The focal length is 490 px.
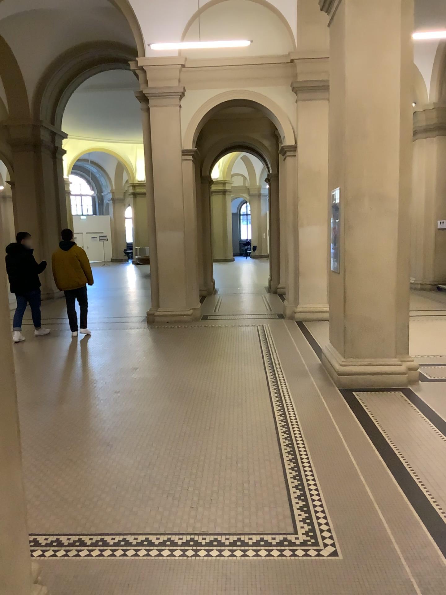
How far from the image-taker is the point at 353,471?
3.31 metres

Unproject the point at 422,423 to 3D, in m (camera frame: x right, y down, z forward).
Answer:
(1.66, 1.09, 4.08)

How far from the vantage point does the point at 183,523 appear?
2791 mm

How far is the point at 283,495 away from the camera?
305cm

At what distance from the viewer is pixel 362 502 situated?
2.94 metres

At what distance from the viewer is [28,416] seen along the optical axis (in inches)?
175

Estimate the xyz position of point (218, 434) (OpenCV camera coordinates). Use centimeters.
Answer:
(-3, 116, 398)

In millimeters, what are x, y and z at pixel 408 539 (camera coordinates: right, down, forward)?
(977, 1297, 2580)

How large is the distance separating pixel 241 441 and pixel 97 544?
1471mm

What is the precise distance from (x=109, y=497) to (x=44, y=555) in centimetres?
57

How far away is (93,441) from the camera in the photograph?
3.88 meters

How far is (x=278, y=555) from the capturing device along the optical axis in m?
2.49

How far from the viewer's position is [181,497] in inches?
120

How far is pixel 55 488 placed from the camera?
10.5ft
